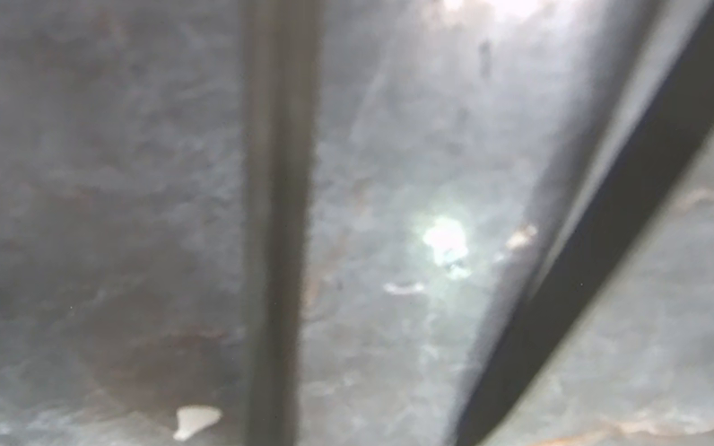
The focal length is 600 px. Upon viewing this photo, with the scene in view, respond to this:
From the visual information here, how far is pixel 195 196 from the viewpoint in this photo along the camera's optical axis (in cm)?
6.0

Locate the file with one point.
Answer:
(273, 160)

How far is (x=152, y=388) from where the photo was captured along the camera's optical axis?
0.086m

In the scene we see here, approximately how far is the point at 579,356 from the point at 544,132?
4.6 centimetres

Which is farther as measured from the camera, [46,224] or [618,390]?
[618,390]

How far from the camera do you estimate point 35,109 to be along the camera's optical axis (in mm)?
49

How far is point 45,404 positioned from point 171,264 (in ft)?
0.118

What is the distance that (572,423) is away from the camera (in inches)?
4.54

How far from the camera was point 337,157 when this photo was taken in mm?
60

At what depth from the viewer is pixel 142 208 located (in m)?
0.060

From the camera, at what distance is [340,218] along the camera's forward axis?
6.7cm

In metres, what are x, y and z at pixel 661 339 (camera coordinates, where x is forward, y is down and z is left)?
(0.098, 0.015, -0.043)

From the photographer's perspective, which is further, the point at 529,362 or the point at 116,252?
the point at 529,362

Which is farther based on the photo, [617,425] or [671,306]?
[617,425]

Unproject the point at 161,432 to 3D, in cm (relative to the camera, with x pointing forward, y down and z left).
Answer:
(9.6, 3.1, 3.2)

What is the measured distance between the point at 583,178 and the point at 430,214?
0.016 meters

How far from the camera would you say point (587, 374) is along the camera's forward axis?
10.2 cm

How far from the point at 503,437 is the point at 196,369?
58 mm
